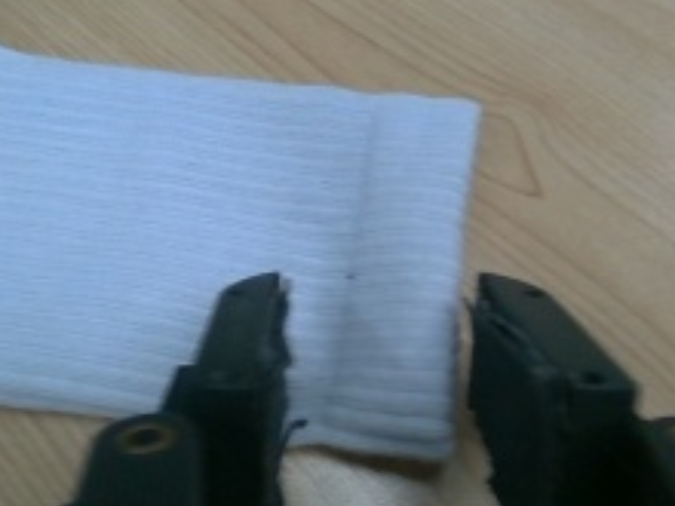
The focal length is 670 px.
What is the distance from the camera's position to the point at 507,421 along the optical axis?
0.264 ft

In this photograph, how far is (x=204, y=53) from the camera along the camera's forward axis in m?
0.15

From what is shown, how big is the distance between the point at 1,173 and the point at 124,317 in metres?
0.04

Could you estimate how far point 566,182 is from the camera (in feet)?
0.45

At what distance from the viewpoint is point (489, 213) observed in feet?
0.43

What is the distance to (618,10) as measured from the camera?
0.16 meters

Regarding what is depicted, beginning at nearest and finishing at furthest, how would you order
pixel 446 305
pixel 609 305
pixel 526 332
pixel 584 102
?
pixel 526 332, pixel 446 305, pixel 609 305, pixel 584 102

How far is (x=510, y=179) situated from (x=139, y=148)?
75mm

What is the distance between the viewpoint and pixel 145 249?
124 mm

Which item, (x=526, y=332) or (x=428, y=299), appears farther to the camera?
(x=428, y=299)

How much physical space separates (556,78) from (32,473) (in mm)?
130

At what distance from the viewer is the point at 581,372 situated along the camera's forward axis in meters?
0.07

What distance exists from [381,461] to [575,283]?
1.96 inches

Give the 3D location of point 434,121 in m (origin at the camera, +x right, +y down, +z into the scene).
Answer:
(0.020, -0.027, 0.138)

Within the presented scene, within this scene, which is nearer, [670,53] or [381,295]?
[381,295]

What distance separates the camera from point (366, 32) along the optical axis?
0.499 feet

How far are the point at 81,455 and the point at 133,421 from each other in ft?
0.15

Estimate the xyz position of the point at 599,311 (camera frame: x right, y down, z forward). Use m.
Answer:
(0.048, 0.011, 0.123)

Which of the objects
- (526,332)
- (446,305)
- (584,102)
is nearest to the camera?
(526,332)

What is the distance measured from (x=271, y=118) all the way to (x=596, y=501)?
96mm

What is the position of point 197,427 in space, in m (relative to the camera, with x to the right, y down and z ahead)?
(-0.015, 0.019, 0.070)

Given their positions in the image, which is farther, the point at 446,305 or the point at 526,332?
the point at 446,305

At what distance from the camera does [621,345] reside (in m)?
0.12
